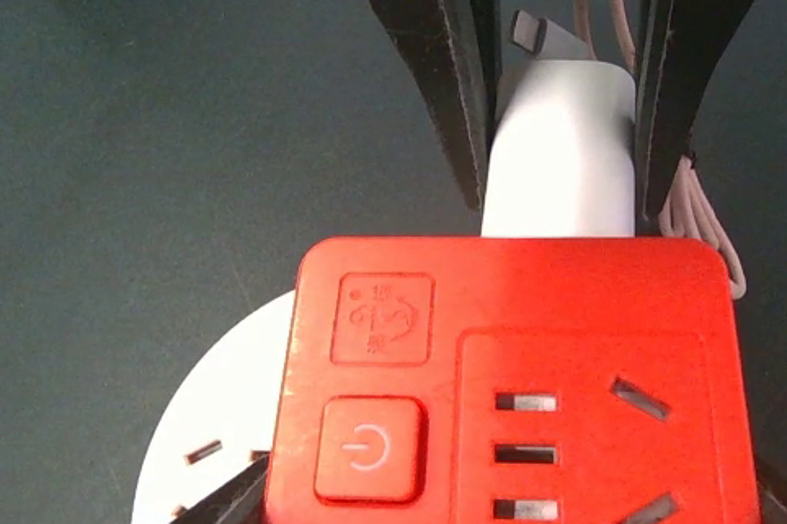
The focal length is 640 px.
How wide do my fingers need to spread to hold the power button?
Approximately 1.2 cm

